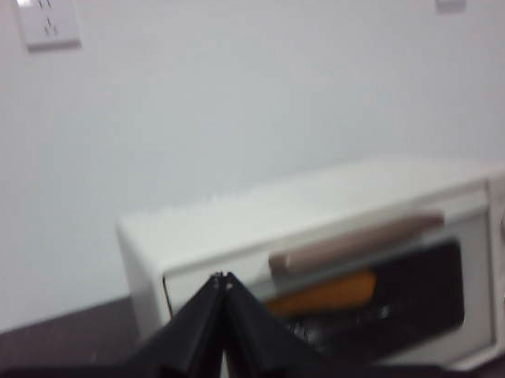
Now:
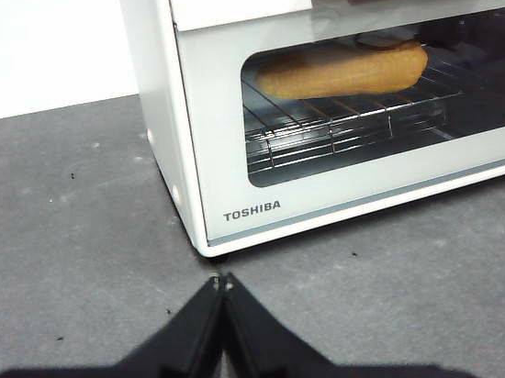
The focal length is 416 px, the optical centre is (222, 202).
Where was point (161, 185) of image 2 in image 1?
out of view
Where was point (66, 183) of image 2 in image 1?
out of view
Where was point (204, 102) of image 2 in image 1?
hidden
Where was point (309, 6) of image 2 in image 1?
[269, 276]
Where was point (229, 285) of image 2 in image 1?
on the gripper
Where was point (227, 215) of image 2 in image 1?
out of view
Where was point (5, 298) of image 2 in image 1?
out of view
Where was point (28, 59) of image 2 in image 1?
[33, 278]
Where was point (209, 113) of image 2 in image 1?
hidden
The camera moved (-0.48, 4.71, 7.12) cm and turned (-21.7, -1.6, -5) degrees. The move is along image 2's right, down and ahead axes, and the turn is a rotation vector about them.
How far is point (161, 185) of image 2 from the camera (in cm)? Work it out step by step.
Match in image 1: out of view, so can't triangulate
Depth ≈ 42.9 cm
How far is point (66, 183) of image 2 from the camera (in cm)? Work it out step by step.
Match in image 1: out of view, so can't triangulate
Depth ≈ 45.3 cm
